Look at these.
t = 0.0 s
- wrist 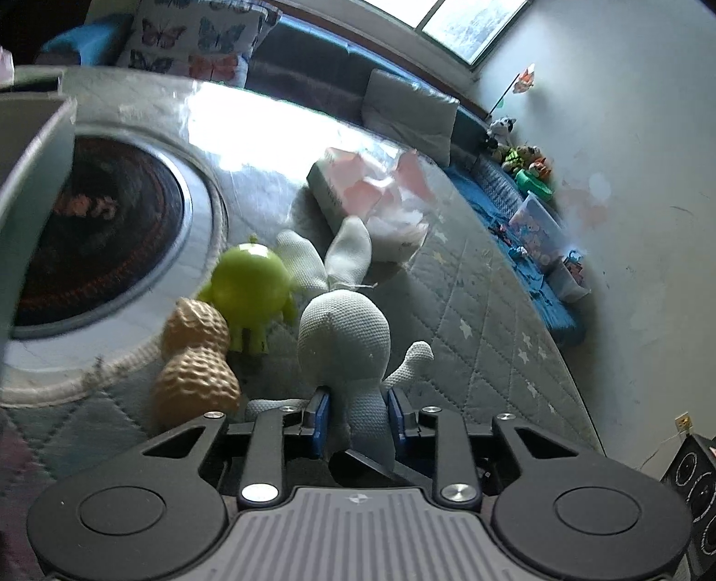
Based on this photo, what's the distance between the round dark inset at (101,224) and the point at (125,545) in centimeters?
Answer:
24.5 centimeters.
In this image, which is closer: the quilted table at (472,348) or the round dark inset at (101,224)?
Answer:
The round dark inset.
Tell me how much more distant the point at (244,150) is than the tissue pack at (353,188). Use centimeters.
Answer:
5.2 centimeters.
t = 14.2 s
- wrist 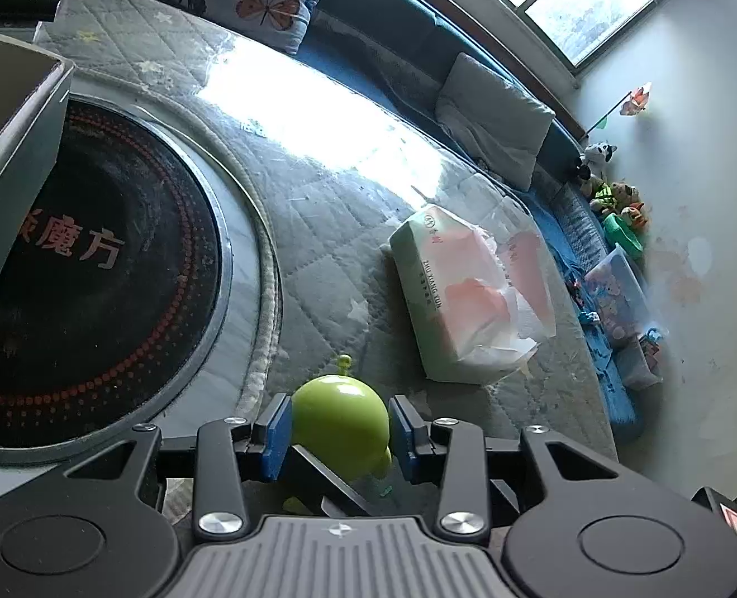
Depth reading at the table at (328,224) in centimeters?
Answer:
30.6 centimeters.
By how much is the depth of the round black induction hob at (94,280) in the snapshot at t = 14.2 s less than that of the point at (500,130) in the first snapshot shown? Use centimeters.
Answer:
199.7 centimeters.
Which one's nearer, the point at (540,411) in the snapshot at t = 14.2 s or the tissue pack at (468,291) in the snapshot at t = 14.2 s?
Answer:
The tissue pack at (468,291) in the snapshot at t = 14.2 s.
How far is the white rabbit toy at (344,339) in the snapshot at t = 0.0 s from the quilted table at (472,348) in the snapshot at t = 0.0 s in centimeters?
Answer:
22.3 centimeters.
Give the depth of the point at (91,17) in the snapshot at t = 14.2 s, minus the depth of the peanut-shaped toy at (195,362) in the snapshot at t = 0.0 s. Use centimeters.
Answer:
11.6 centimeters.
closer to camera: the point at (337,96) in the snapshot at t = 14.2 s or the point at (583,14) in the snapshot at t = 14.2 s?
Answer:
The point at (337,96) in the snapshot at t = 14.2 s.
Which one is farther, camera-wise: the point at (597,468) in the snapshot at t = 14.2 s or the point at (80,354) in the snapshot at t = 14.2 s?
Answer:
The point at (80,354) in the snapshot at t = 14.2 s.
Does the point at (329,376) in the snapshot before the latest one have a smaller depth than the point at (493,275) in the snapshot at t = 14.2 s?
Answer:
Yes.
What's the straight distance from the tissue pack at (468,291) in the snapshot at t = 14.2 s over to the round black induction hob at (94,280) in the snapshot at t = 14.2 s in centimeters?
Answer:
22.3 centimeters.
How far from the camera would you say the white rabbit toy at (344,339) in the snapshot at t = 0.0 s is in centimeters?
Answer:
15.2 centimeters.
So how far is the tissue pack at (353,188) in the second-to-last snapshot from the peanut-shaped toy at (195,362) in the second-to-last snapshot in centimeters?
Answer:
21.9 centimeters.
